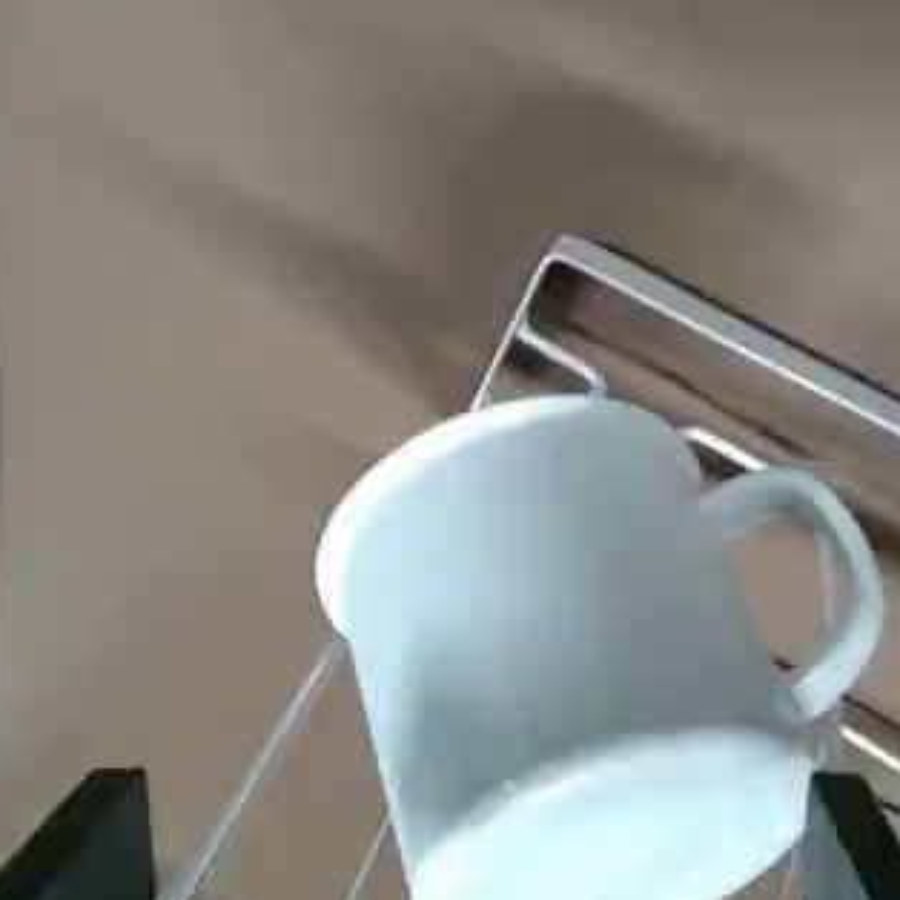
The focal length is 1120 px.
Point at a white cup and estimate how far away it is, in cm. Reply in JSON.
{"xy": [583, 686], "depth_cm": 15.8}
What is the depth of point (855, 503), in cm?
30.3
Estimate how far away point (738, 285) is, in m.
0.280
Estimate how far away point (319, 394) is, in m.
0.332
